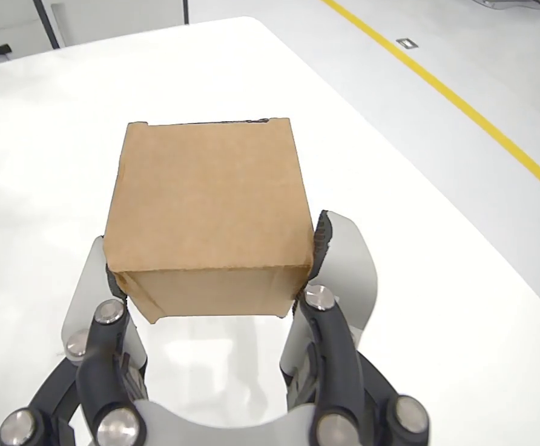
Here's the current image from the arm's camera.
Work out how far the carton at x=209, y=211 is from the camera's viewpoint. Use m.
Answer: 0.104 m.
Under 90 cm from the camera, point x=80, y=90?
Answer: Yes.
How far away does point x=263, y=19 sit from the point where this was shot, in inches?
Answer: 80.0 in.
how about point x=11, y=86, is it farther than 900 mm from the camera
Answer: No.
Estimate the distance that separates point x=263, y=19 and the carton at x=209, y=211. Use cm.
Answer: 237.5 cm.
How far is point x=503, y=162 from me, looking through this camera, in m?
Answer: 1.541 m.
